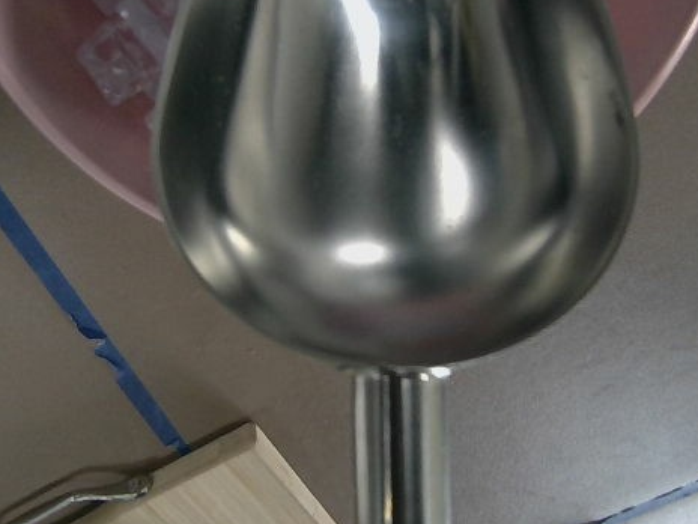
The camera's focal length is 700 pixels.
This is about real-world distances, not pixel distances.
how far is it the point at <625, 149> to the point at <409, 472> Straight-line distance, the point at <625, 149> to the point at <409, 472>: 73 mm.
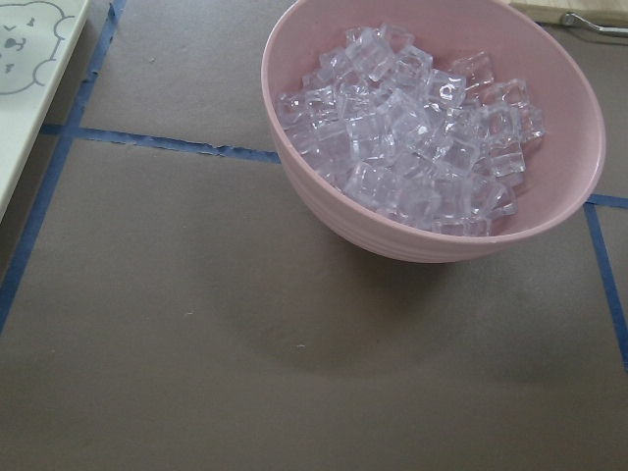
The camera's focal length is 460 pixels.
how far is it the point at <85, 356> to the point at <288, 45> Straight-line distance, the point at <85, 356> to the point at <288, 45>: 221 mm.
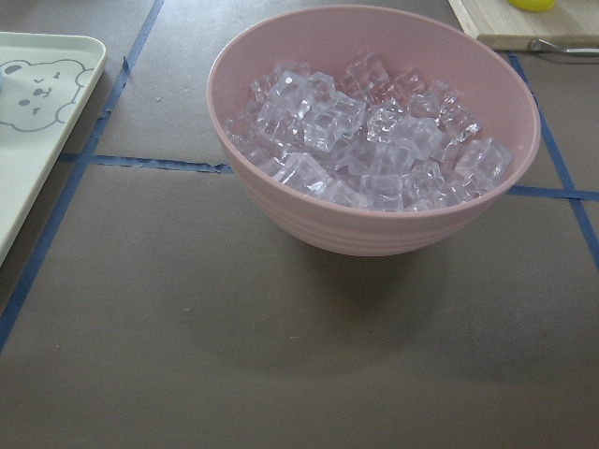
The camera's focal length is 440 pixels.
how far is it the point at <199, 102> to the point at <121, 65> Straight-line distance, the point at <199, 102> to the point at <121, 65>: 97 mm.
